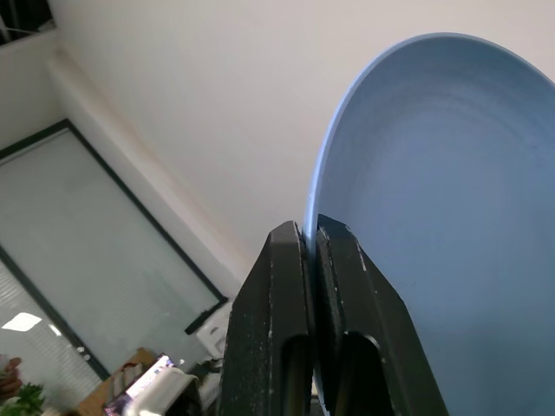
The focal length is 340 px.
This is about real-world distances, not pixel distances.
Please compute the straight-line distance between the spot at pixel [505, 302] and the spot at pixel [408, 234]. Answer in a sentence.

A string stretched from the spot at pixel [505, 302] to the spot at pixel [408, 234] would measure 0.050m.

Please compute the straight-line distance between the spot at pixel [238, 314] and the spot at pixel [362, 185]. Answer in a sentence.

A string stretched from the spot at pixel [238, 314] to the spot at pixel [362, 185] would measure 0.076m.

Please compute the straight-line distance between the spot at pixel [461, 59] and the spot at pixel [534, 308]. Answer in a sentence.

A string stretched from the spot at pixel [461, 59] to the spot at pixel [534, 308] would measure 0.106m.

Which is closer to the camera if you compare the spot at pixel [238, 314] and the spot at pixel [362, 185]? Answer in a sentence.

The nearer to the camera, of the spot at pixel [238, 314] and the spot at pixel [362, 185], is the spot at pixel [238, 314].

Where along the depth axis is the spot at pixel [461, 59], counting from the camera? Answer in a sentence.

Seen from the camera, the spot at pixel [461, 59] lies at a depth of 0.143m.

